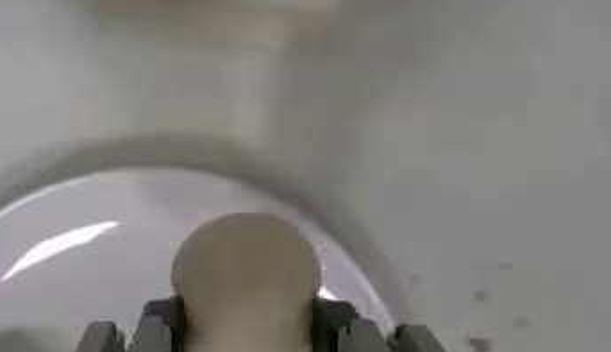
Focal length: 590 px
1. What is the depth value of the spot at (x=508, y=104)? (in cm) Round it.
Approximately 45 centimetres.
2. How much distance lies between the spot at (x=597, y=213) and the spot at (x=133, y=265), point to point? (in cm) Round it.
Approximately 34 centimetres.
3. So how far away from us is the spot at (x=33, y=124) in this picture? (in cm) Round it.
Approximately 36 centimetres.
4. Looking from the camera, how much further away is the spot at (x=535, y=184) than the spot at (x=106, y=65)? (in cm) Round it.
Approximately 7 centimetres.
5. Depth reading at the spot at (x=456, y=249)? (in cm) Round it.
Approximately 43 centimetres.
